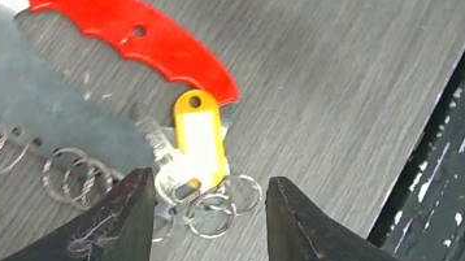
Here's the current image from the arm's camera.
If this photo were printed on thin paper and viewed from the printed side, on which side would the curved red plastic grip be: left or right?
left
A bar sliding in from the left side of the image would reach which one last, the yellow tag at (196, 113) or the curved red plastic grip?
the yellow tag
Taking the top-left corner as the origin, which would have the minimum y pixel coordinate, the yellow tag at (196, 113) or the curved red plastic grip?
the curved red plastic grip
